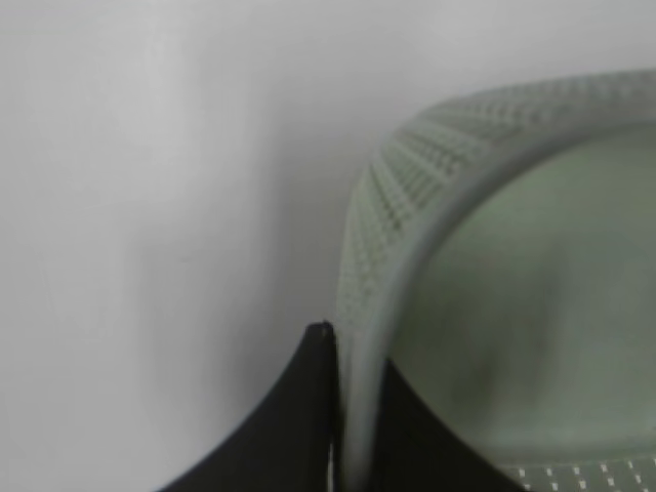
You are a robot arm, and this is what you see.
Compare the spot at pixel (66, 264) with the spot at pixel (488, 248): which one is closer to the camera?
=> The spot at pixel (488, 248).
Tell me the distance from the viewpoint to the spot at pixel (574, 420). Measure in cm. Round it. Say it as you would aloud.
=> Eighteen centimetres.
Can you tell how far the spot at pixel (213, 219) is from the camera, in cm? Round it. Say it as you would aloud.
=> Nineteen centimetres.
